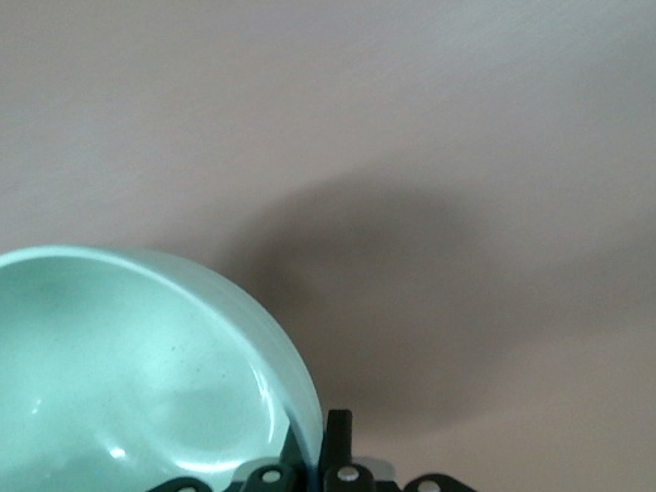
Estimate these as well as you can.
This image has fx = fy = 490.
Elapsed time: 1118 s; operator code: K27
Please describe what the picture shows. The picture shows part of a glossy, pale green bowl at the lower left, with the black fingers of a gripper at its rim.
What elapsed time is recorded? The recorded elapsed time is 1118 s.
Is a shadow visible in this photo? Yes, a shadow is visible.
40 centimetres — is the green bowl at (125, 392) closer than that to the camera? Yep.
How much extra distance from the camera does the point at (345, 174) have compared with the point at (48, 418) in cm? 5.1 centimetres.
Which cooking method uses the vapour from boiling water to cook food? Steaming
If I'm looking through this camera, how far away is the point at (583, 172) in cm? 20.4 centimetres.
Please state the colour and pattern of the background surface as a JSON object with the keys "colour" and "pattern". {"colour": "greyish beige", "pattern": "plain"}
